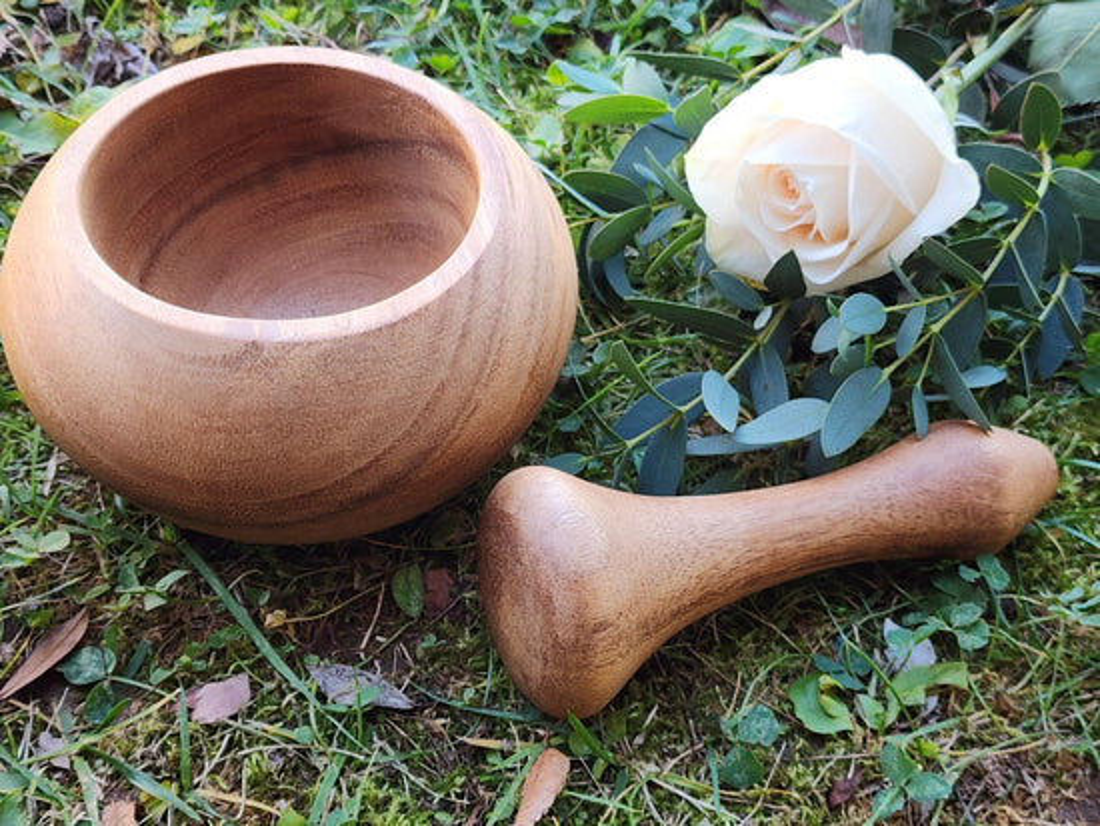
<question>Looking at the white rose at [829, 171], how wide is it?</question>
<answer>6.9 centimetres.</answer>
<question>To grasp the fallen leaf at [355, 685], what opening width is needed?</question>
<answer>1.0 centimetres.</answer>
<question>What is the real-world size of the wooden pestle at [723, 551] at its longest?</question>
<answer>15.2 centimetres.</answer>
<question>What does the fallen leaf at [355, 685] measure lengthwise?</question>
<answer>2.8 centimetres.</answer>
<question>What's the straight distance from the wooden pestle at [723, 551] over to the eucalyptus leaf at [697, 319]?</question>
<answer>7.0 centimetres.</answer>
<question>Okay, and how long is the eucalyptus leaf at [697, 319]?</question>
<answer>3.7 centimetres.</answer>
